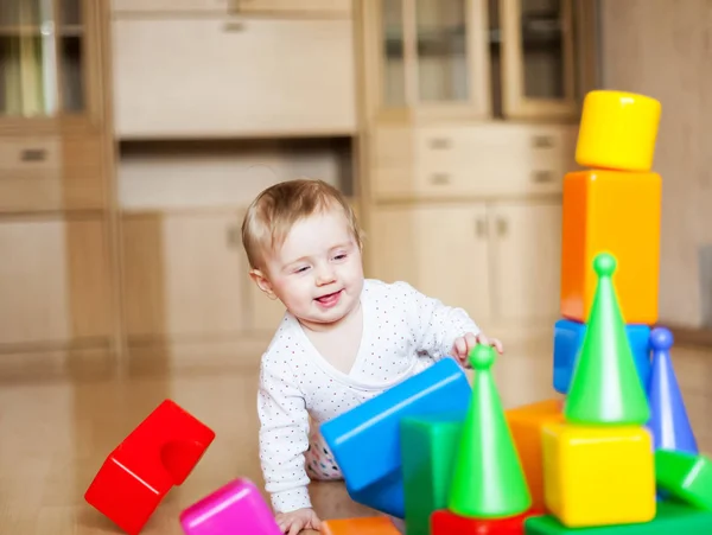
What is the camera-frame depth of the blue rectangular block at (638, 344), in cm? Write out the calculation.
Edges: (553, 356), (650, 356)
Physical span parallel to the image plane ≈ 9.4 cm
Span in the image = 650 - 553 = 97 px
Focal length ≈ 1490 px
Distance = focal length × physical span / span in the image = 1490 × 9.4 / 97 = 144.4 cm
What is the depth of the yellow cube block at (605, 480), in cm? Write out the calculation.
Edges: (542, 474), (654, 474)
Physical span parallel to the image plane ≈ 9.1 cm
Span in the image = 654 - 542 = 112 px
Distance = focal length × physical span / span in the image = 1490 × 9.1 / 112 = 121.1 cm
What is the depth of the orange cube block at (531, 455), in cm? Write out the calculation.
Edges: (515, 407), (543, 509)
Physical span parallel to the image plane ≈ 9.5 cm
Span in the image = √((543 - 515)² + (509 - 407)²) = 106 px
Distance = focal length × physical span / span in the image = 1490 × 9.5 / 106 = 133.5 cm
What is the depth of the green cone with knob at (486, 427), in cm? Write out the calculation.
Edges: (493, 347), (467, 517)
Physical span parallel to the image plane ≈ 14.3 cm
Span in the image = √((493 - 467)² + (517 - 347)²) = 172 px
Distance = focal length × physical span / span in the image = 1490 × 14.3 / 172 = 123.9 cm
